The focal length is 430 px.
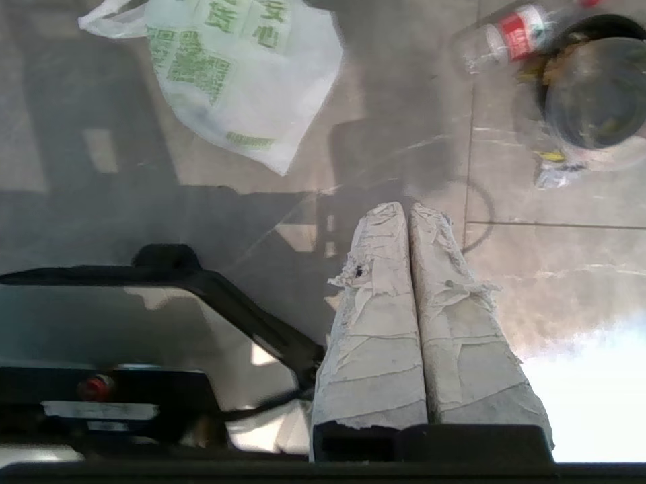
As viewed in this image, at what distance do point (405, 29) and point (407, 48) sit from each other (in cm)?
2.6

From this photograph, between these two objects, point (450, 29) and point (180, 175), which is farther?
point (180, 175)

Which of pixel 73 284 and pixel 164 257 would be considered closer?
pixel 73 284

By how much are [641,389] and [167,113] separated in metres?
0.90

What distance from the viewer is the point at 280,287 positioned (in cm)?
73.0

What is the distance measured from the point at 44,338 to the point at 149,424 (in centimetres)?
15.6

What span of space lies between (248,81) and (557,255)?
0.52 m

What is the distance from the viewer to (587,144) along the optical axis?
55.7 centimetres

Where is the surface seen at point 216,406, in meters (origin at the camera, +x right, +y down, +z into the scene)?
(-0.127, 0.198, 0.537)

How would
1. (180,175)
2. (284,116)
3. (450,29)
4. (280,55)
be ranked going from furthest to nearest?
(180,175), (450,29), (284,116), (280,55)

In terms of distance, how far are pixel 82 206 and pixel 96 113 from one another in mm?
150

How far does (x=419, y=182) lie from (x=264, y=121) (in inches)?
10.14

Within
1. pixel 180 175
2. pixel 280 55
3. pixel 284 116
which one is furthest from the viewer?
pixel 180 175

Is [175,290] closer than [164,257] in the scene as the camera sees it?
Yes

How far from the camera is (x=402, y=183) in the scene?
0.68 metres

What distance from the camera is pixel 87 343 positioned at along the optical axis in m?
0.53

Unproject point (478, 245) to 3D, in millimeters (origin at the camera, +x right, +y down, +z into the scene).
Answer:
(247, 5, 676)

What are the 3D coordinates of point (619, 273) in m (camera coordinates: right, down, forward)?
(0.475, 0.050, 0.653)

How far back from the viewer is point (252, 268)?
0.73 meters

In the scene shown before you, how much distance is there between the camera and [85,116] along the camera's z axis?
2.379ft

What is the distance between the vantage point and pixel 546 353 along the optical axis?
2.261ft

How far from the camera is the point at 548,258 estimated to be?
66.4cm

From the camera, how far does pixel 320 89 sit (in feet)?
1.75
